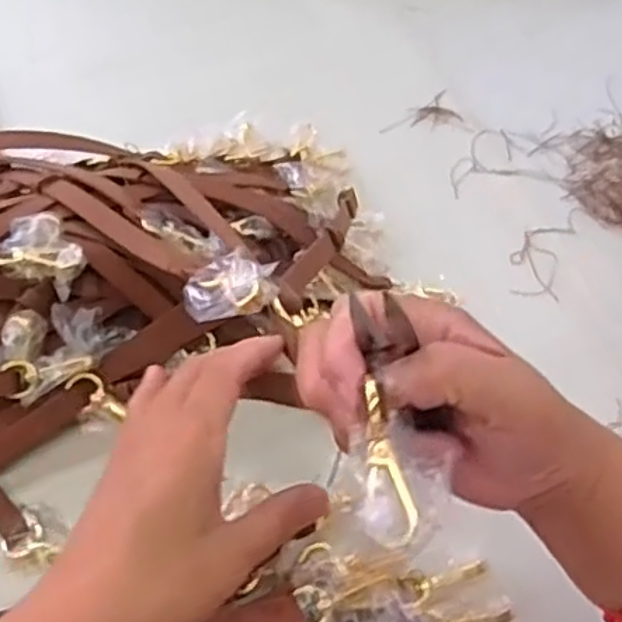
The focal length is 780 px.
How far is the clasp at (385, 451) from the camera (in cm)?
26.3
